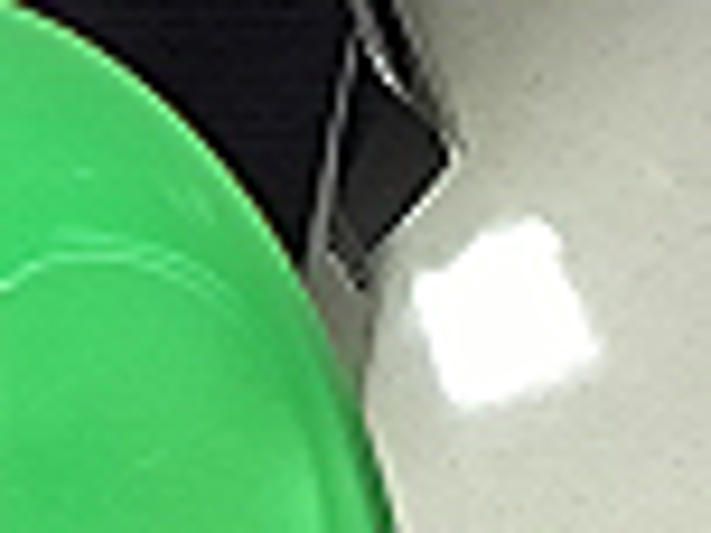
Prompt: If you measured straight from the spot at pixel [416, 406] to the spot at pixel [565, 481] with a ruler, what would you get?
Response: 142 mm

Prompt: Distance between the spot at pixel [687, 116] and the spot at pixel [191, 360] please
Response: 653 mm

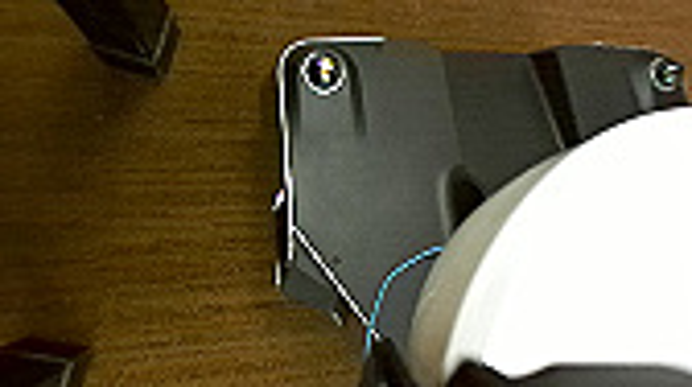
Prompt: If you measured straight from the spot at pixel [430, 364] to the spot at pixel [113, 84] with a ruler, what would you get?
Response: 768 mm

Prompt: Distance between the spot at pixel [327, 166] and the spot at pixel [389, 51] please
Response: 184 mm

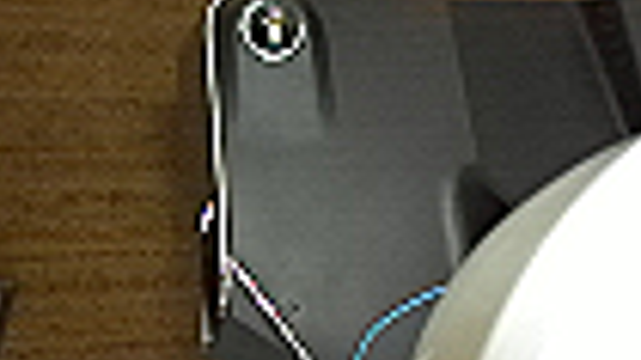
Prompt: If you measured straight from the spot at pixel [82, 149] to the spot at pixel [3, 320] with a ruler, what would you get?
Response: 222 mm

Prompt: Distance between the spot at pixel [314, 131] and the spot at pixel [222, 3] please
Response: 137 mm

